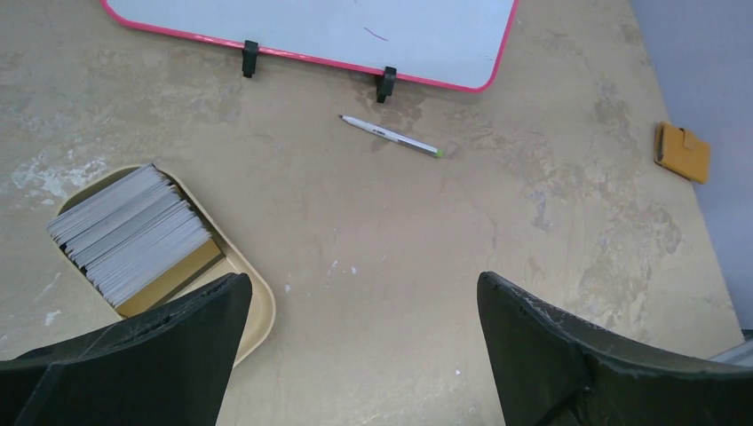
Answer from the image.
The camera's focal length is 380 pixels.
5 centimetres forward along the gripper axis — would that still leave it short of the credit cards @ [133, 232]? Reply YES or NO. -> YES
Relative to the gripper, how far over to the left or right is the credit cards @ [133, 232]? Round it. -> Left 7 inches
